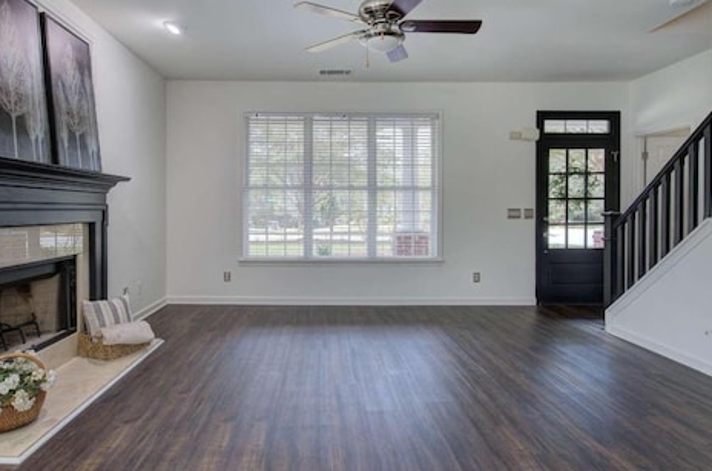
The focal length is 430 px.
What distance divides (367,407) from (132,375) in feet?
5.71

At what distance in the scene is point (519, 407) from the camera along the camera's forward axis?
2805 millimetres

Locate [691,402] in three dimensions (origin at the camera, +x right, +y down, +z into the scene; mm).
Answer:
(2103, 1047, 2963)

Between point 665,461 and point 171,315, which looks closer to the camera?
point 665,461

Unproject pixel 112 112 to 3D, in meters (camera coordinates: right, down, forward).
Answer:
(-2.31, -1.17, 3.84)

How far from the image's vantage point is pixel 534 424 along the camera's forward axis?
2601 mm

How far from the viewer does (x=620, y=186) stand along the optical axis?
5.66 meters

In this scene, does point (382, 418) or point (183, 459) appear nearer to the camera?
point (183, 459)

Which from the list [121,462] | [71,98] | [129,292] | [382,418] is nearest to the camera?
[121,462]

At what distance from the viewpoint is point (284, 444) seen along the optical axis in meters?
2.28

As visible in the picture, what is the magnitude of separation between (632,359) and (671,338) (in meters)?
0.38

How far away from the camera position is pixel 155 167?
4830 mm

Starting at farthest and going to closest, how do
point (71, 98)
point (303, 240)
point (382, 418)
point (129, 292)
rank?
point (303, 240), point (129, 292), point (71, 98), point (382, 418)

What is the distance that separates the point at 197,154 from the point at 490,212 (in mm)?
3754

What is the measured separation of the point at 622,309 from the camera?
14.3 ft

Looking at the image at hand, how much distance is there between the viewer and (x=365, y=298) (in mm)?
5457

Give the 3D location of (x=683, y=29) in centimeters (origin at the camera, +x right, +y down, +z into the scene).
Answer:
(295, -187, 405)

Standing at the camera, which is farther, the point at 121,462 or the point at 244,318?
the point at 244,318

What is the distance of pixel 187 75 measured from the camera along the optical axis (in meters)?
4.92

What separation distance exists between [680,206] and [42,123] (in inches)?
197

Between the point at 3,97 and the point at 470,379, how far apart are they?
11.7 feet

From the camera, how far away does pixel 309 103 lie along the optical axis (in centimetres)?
527

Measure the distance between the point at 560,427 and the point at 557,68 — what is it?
13.0 feet
